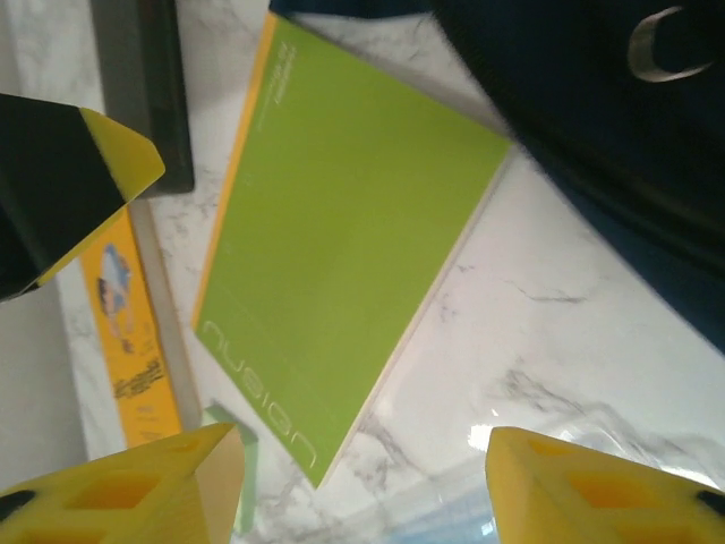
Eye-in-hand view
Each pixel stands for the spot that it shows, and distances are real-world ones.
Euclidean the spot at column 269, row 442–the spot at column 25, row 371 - 456 mm
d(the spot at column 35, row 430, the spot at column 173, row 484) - 655 mm
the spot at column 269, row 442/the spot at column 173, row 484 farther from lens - The spot at column 269, row 442
